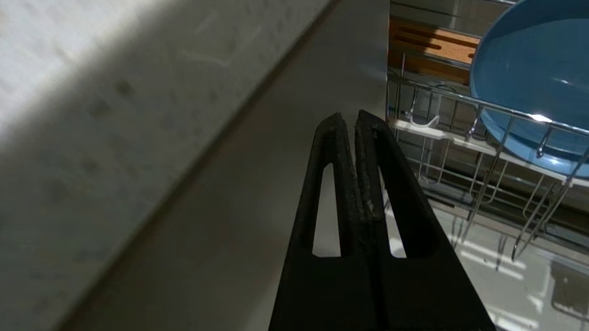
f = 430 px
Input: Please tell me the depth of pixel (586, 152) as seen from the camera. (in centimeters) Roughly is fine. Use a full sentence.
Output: From where the picture was taken, pixel (586, 152) is about 39 cm away.
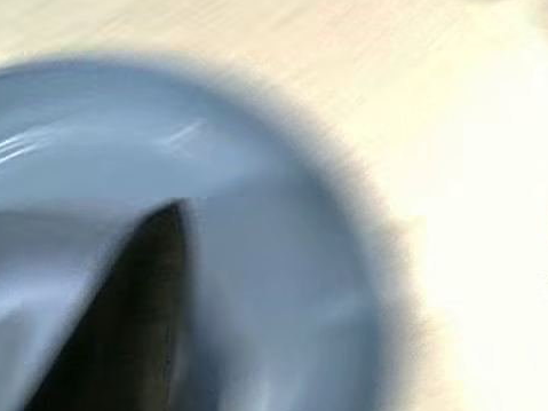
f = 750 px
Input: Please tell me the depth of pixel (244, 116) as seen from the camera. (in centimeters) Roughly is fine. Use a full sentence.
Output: From where the picture was taken, pixel (244, 116) is about 30 cm away.
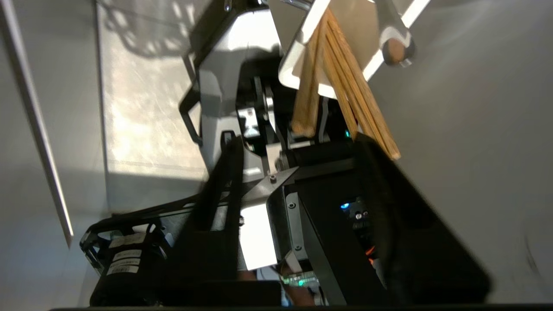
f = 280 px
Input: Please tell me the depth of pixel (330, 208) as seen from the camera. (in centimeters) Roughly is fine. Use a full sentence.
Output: From where the picture was taken, pixel (330, 208) is about 38 cm away.
